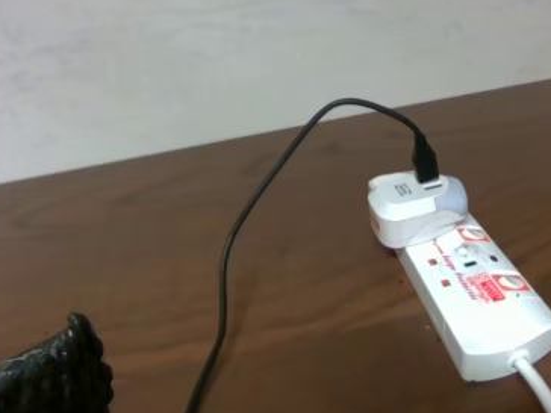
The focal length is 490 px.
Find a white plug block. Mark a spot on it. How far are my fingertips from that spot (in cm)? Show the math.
Where the fingertips would meet: at (339, 370), depth ≈ 9.5 cm
White plug block: at (494, 321), depth ≈ 28.1 cm
Ahead = object depth - fingertip depth = 28.1 - 9.5 = 18.6 cm
Right of the fingertips ≈ 8.8 cm
Down from the fingertips ≈ 4.1 cm
Total distance = sqrt(ahead^2 + right^2 + down^2) = sqrt(18.6^2 + 8.8^2 + 4.1^2) = 21.0 cm
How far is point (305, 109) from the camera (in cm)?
61.8
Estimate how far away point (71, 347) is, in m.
0.085
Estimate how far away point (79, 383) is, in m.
0.086
